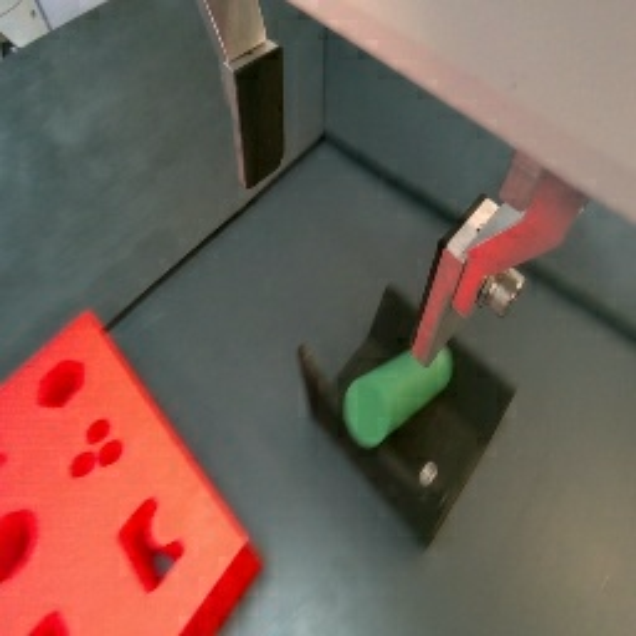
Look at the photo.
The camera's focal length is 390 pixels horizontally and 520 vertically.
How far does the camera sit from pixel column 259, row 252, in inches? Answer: It's roughly 17.0 inches from the lens.
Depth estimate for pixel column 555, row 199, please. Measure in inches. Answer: 3.2 inches.
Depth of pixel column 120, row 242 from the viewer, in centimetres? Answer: It's 40.5 centimetres away.
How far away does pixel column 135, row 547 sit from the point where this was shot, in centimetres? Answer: I'd estimate 26.5 centimetres.
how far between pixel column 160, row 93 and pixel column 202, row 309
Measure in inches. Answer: About 7.3 inches apart.
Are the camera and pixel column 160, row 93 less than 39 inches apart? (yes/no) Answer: Yes
